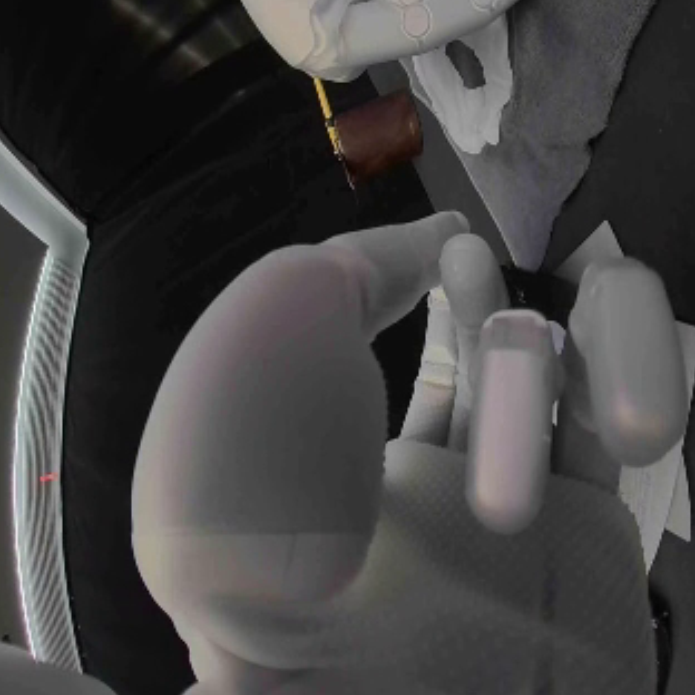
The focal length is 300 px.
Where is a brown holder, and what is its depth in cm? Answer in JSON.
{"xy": [384, 134], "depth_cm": 36.7}
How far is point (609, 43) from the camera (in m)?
0.08
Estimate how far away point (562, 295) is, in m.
0.18
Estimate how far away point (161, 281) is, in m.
0.87
